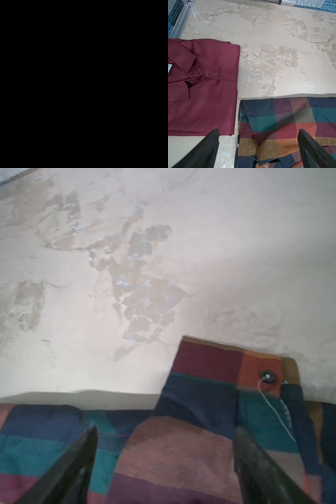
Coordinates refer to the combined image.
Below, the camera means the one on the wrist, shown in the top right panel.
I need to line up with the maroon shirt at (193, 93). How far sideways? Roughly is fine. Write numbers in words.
Seventeen centimetres left
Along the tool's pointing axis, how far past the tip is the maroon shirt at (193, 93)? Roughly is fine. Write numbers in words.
Fifteen centimetres
